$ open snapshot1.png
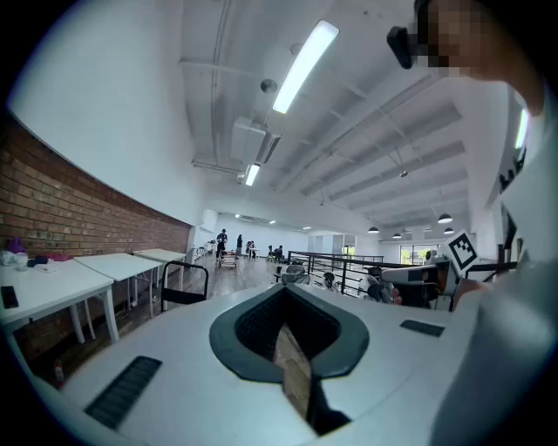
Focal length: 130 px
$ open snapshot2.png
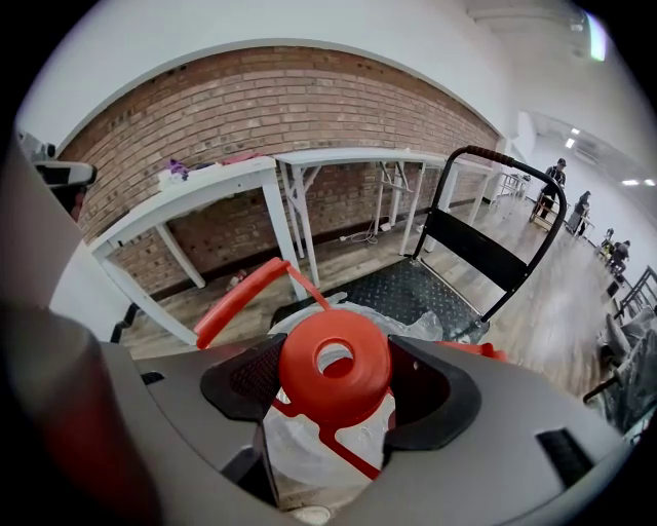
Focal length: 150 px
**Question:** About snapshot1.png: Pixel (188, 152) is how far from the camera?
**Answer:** 2.23 metres

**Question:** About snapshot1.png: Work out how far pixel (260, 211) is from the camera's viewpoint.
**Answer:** 4.82 metres

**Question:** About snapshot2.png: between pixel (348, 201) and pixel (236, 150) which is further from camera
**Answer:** pixel (348, 201)

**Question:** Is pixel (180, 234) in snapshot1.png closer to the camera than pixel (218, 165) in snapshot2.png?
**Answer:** no

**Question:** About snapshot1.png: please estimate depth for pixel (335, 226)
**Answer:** 5.57 metres

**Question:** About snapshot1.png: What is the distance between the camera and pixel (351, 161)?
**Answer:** 3.13 metres

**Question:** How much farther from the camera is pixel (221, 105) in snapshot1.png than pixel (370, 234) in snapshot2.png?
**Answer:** 0.28 metres

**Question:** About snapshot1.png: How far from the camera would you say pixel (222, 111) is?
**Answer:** 1.85 metres

